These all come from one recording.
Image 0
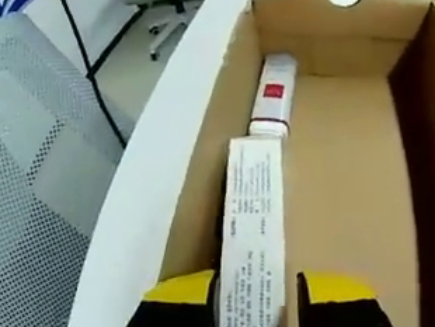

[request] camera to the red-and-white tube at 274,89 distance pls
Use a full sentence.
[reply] The camera's distance to the red-and-white tube at 274,89 comes out to 21.8 centimeters.
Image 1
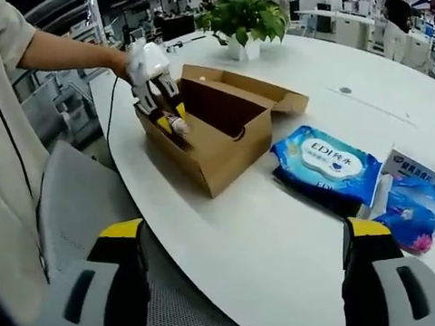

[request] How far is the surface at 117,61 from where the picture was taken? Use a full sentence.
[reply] The z-distance from the camera to the surface at 117,61 is 30.0 centimeters.
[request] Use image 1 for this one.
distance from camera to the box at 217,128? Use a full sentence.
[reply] Relative to the camera, the box at 217,128 sits at a depth of 43.1 centimeters.
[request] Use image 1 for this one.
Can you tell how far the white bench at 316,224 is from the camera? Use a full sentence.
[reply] Measured from the camera, the white bench at 316,224 is 24.2 centimeters away.
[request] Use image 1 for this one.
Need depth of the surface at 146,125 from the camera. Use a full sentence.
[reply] From where the picture was taken, the surface at 146,125 is about 40.7 centimeters away.
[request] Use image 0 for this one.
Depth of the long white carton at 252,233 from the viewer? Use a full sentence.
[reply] The range from the camera to the long white carton at 252,233 is 12.5 centimeters.
